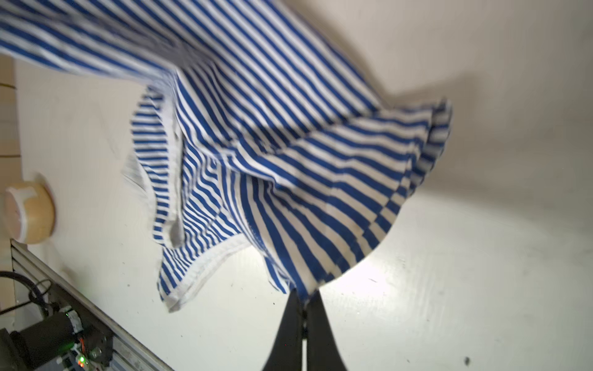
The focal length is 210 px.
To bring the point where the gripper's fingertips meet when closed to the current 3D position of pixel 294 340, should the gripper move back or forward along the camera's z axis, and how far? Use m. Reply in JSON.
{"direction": "back", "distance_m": 0.031}

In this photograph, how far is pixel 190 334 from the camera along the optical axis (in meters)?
0.268

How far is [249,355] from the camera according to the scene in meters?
0.228

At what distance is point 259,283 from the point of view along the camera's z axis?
0.704 feet

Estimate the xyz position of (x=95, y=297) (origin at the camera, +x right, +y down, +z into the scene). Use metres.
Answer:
(-0.363, 0.190, 0.362)

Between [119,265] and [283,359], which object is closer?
[283,359]

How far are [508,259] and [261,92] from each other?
20.9 centimetres

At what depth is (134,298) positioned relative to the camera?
313mm

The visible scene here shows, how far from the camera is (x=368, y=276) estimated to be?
171 mm

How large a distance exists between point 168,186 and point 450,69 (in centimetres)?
28.7

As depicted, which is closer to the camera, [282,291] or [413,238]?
[413,238]

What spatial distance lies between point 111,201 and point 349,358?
0.371m

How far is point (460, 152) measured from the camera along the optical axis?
0.458ft

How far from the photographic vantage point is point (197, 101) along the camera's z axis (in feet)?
0.575

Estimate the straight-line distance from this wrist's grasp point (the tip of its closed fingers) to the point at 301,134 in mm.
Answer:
110

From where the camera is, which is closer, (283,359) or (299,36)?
(283,359)

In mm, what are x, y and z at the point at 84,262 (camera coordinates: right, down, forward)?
(-387, 134, 366)

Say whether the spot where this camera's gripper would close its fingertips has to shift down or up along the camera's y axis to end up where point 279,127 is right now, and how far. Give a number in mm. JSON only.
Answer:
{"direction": "up", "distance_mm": 91}

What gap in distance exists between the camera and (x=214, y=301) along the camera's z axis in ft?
0.801

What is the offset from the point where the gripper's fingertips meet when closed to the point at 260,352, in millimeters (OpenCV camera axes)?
(-45, 122, 127)

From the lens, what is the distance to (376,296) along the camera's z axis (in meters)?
0.170

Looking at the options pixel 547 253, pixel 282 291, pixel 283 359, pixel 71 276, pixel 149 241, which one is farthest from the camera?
pixel 71 276

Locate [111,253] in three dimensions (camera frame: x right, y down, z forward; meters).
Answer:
(-0.302, 0.108, 0.326)

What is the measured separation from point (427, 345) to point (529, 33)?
0.678 ft

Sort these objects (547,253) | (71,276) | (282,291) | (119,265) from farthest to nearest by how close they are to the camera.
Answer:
(71,276) > (119,265) > (282,291) > (547,253)

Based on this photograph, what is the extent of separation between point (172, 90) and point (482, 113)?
252 millimetres

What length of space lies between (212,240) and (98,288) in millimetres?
302
